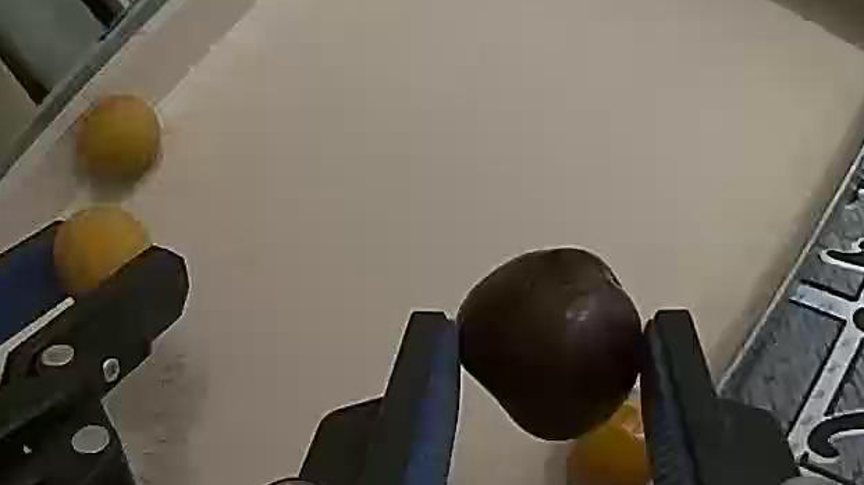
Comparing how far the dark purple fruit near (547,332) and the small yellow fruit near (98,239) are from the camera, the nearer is the dark purple fruit.
